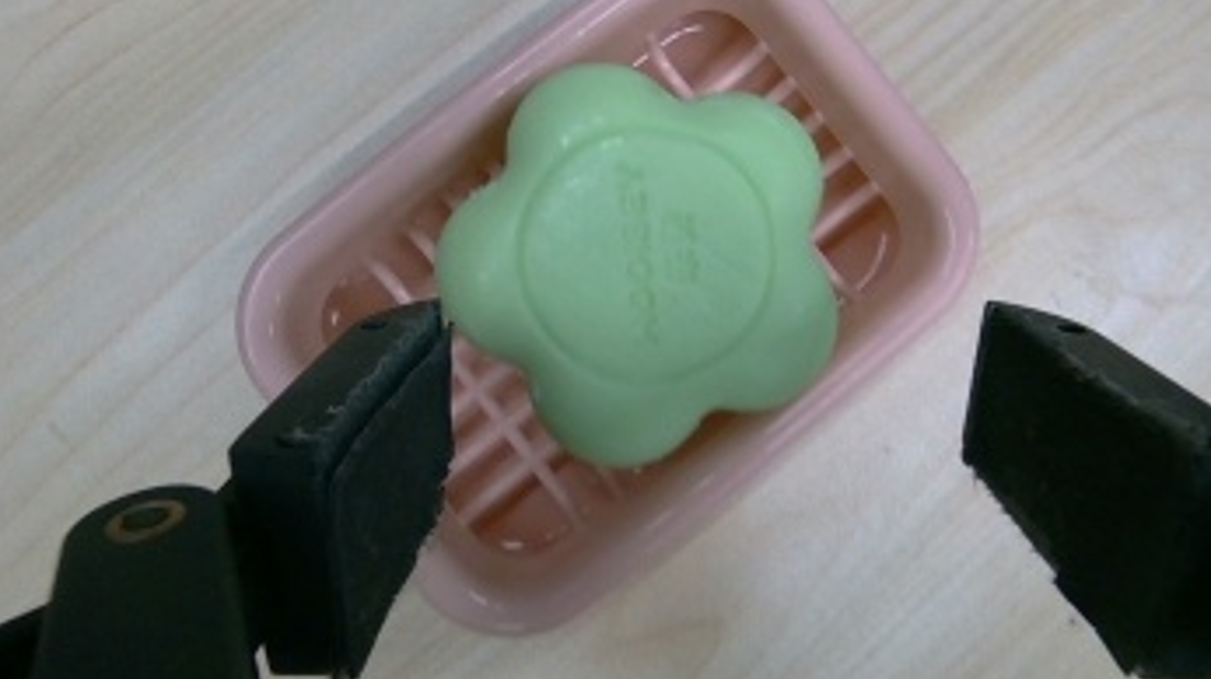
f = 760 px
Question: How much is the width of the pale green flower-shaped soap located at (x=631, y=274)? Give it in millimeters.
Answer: Something like 58 millimeters.

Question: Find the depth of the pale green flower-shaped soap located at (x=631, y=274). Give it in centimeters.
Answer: Roughly 11.5 centimeters from the viewpoint.

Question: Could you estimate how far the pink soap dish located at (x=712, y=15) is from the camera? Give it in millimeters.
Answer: About 155 millimeters.

